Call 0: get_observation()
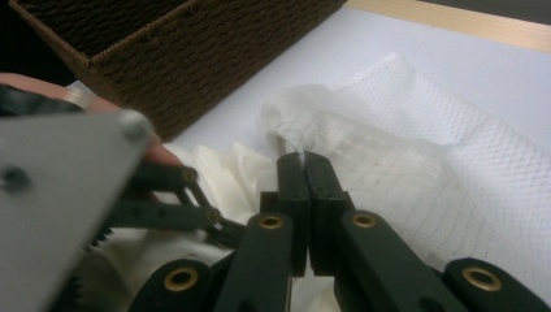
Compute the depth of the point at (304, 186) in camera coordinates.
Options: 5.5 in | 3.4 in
3.4 in
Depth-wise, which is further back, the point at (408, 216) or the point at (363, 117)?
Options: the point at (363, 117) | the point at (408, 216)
the point at (363, 117)
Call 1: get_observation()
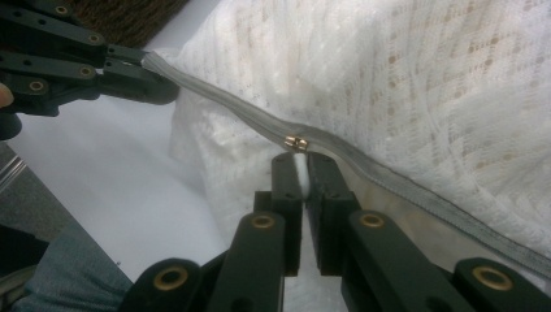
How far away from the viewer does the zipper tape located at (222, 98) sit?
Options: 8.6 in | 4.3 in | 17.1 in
4.3 in
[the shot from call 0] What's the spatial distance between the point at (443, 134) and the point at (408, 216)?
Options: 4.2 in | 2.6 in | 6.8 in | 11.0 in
4.2 in
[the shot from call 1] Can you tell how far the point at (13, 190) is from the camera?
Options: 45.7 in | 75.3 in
45.7 in
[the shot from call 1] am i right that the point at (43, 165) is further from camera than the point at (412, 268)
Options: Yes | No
Yes
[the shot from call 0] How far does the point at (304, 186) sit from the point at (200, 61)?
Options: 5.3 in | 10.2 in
10.2 in
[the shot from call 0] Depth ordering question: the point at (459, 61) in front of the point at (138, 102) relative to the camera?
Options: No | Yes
No
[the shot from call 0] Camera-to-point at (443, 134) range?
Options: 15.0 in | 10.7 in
10.7 in
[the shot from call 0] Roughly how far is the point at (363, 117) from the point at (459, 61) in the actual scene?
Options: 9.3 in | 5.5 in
5.5 in
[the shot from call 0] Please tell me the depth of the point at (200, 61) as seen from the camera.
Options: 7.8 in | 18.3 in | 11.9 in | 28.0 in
11.9 in
